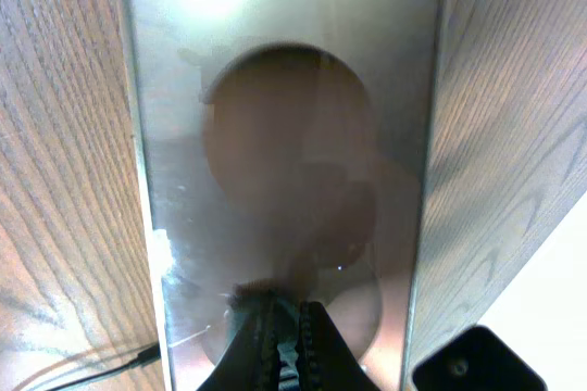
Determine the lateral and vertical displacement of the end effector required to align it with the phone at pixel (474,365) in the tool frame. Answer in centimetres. right 7.7cm, then down 6.0cm
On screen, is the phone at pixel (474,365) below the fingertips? yes
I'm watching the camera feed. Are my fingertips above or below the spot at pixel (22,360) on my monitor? above
